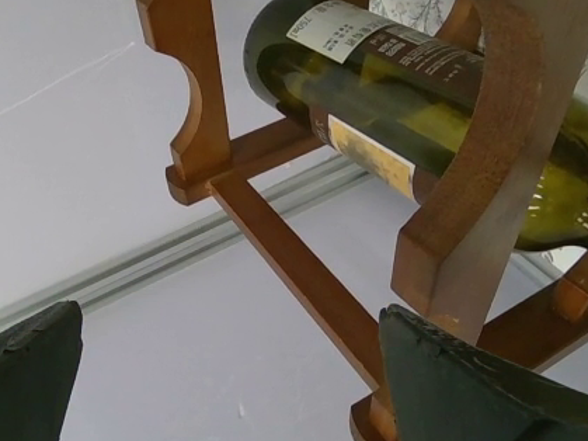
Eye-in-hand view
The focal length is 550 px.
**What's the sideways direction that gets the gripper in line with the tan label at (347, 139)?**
right

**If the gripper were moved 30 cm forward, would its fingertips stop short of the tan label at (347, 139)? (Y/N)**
N

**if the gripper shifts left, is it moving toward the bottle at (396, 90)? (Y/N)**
N

